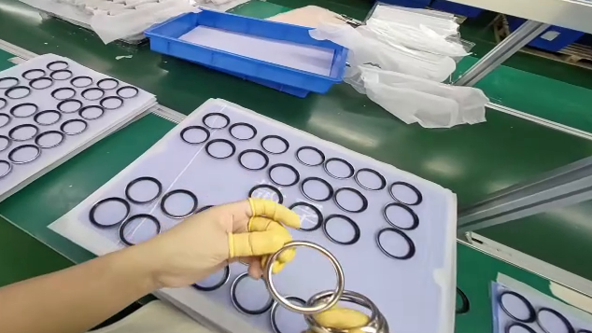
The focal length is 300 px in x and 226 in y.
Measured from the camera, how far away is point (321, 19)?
127.1 centimetres

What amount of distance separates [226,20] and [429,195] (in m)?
0.907

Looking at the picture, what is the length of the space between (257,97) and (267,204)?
31.28 inches

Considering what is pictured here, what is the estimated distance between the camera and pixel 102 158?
602mm

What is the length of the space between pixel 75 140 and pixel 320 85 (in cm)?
61.2

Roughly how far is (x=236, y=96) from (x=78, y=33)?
0.664 meters

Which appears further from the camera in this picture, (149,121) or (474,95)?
(474,95)

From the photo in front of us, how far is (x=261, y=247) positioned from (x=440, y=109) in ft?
2.926

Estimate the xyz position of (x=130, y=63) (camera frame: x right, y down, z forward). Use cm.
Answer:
(-57.8, -47.4, 87.8)

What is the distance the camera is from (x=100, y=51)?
83.7 centimetres

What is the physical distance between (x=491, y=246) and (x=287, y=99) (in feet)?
2.247

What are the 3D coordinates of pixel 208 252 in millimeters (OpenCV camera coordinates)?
(-65, 80, 229)

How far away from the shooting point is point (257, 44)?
0.940 m

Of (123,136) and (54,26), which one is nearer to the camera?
(123,136)

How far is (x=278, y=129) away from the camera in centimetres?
58.3

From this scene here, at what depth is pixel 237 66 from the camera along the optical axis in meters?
0.735

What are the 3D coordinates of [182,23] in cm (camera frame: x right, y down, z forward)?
(-35.9, -61.0, 80.2)

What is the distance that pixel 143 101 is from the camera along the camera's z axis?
2.195ft

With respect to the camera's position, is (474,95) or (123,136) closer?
(123,136)

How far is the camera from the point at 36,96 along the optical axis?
58.0cm

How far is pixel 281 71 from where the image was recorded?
739 mm
